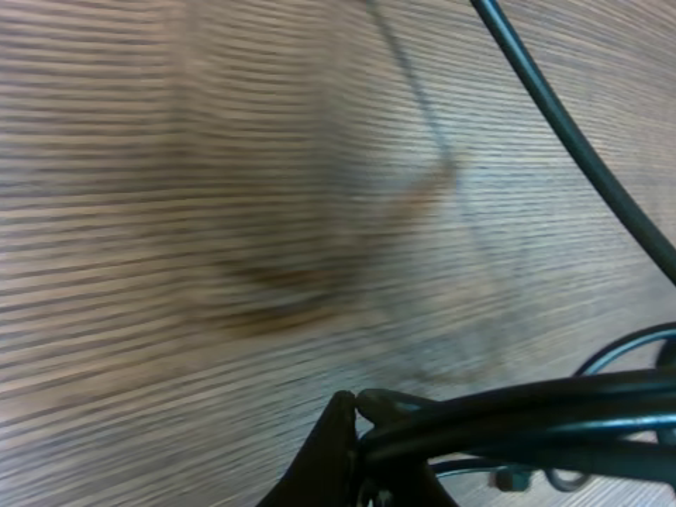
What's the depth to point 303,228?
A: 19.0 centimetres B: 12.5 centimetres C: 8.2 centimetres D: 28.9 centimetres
B: 12.5 centimetres
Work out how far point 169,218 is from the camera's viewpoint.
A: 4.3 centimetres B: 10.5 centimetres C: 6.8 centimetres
B: 10.5 centimetres
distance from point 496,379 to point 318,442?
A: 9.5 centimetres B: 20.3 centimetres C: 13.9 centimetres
C: 13.9 centimetres
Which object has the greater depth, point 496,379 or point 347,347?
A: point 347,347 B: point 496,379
B: point 496,379
